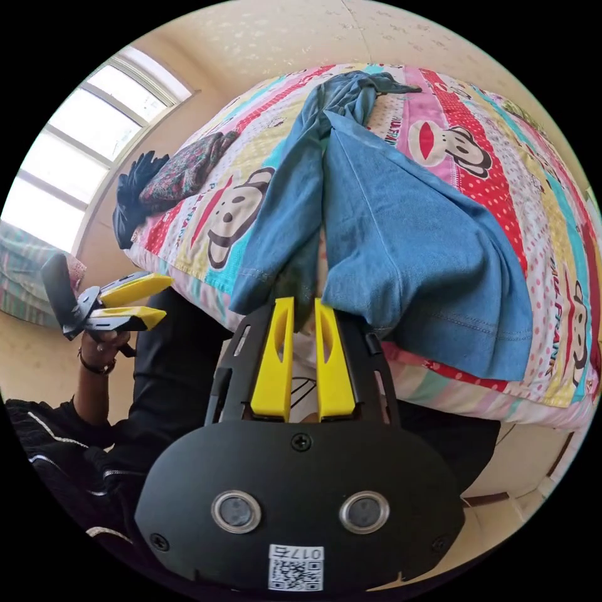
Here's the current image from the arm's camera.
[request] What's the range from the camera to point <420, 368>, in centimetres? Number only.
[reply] 14.4
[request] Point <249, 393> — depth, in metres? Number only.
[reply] 0.063
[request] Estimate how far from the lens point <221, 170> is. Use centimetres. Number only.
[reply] 32.0
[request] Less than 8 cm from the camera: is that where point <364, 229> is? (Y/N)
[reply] N
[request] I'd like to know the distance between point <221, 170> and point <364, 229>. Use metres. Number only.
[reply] 0.382
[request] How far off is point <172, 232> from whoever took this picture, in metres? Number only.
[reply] 0.329
